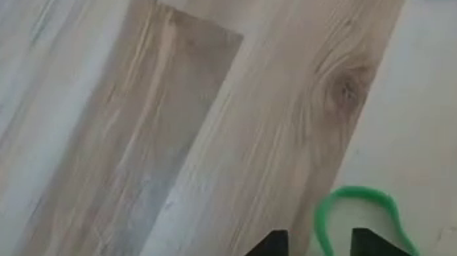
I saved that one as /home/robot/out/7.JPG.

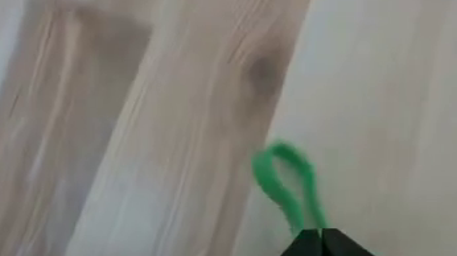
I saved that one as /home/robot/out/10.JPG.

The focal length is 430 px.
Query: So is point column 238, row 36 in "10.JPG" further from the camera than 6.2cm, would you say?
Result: yes
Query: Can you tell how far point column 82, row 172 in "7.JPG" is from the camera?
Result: 13.2cm from the camera.
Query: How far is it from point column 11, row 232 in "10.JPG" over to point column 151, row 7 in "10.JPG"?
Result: Estimated: 7.8cm.
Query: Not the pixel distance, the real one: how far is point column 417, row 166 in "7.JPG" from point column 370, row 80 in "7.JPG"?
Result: It comes to 3.1cm.
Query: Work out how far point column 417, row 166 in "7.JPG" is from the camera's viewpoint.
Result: Roughly 12.3cm.
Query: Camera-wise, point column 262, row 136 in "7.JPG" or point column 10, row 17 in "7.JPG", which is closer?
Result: I'd say point column 262, row 136 in "7.JPG".
